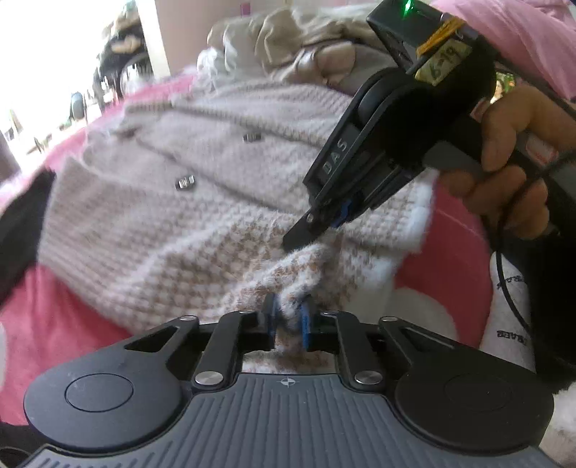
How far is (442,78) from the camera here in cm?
9.5

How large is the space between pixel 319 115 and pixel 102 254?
34.3cm

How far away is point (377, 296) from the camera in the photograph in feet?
0.64

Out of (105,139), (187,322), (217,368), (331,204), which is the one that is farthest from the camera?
(105,139)

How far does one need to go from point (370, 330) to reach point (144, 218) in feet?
0.84

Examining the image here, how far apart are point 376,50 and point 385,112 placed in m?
0.53

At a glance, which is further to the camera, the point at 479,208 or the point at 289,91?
the point at 289,91

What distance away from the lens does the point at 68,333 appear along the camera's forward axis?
18.6cm

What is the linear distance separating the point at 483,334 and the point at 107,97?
8.118ft

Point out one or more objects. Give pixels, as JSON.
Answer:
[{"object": "pink sleeve", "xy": [521, 32]}, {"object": "black garment", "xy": [18, 223]}, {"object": "pink-red bed cover", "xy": [50, 323]}]

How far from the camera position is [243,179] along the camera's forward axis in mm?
287

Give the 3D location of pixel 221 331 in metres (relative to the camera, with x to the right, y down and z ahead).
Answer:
(-0.023, 0.031, 0.085)

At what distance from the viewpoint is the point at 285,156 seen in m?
0.31

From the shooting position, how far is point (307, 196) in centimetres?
26.3

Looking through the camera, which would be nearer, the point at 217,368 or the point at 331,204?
the point at 217,368

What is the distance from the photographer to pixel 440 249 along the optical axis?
24.2 centimetres

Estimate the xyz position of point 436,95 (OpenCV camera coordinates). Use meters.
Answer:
(0.069, -0.068, 0.100)

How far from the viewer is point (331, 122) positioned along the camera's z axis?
34.5cm
